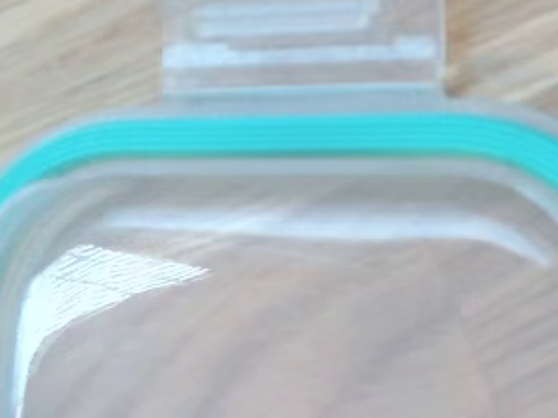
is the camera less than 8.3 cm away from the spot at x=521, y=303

no

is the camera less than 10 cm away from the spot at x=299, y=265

no

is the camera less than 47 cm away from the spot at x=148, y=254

yes

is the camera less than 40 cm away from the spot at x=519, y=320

yes

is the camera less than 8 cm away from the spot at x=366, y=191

no

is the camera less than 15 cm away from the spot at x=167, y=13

no

